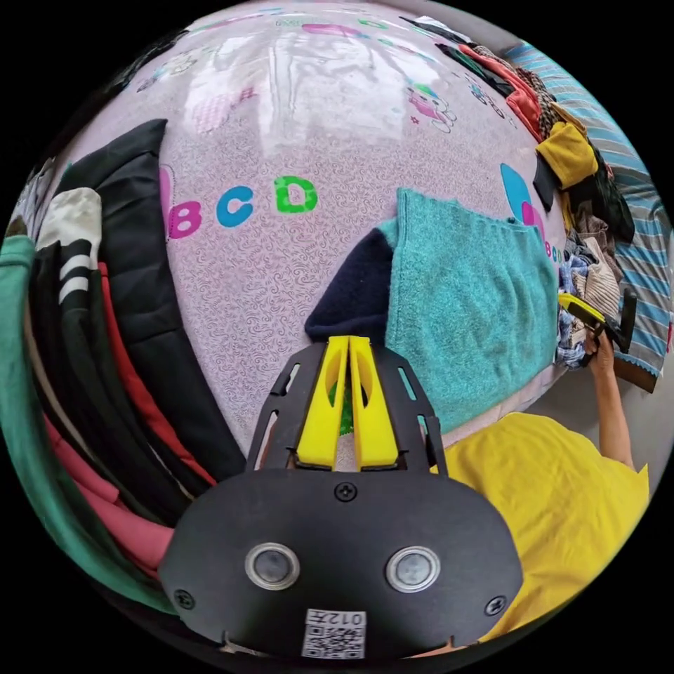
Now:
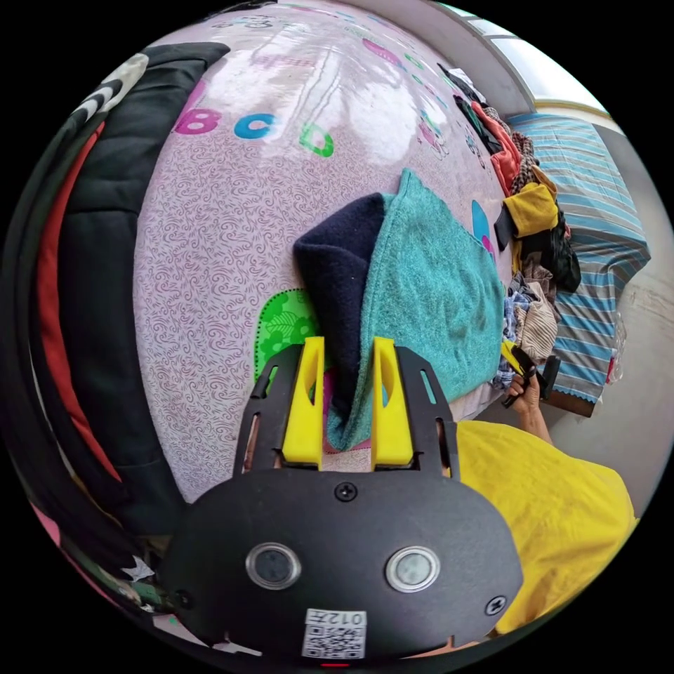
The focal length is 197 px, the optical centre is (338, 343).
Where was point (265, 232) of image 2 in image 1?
[280, 316]
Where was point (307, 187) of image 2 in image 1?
[303, 256]
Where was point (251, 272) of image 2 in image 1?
[280, 351]
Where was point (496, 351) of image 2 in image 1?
[551, 339]
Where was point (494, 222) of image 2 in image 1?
[532, 180]
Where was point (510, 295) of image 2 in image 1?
[566, 259]
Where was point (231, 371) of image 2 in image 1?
hidden
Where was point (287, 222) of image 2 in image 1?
[295, 300]
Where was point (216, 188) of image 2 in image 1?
[230, 287]
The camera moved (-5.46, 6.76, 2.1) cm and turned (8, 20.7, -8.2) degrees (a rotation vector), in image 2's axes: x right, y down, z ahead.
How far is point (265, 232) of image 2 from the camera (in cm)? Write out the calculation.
Match in image 1: (280, 316)
Lens distortion: too large to triangulate
Depth by eye ≈ 12.5 cm
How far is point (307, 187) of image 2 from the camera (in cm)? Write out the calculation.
Match in image 1: (303, 256)
Lens distortion: too large to triangulate
Depth by eye ≈ 13.4 cm
